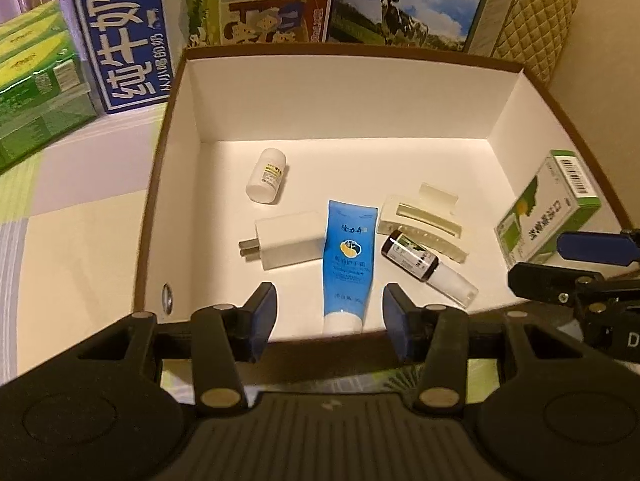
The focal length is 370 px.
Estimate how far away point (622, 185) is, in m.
0.695
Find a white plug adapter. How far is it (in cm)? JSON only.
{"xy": [287, 247], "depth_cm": 27.9}
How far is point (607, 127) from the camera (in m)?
0.702
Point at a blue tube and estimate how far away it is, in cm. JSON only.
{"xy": [346, 265], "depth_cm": 30.0}
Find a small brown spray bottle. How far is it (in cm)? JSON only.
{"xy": [427, 270], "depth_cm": 29.2}
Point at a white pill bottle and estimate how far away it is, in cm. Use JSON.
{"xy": [268, 180], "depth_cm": 32.4}
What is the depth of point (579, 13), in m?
0.669
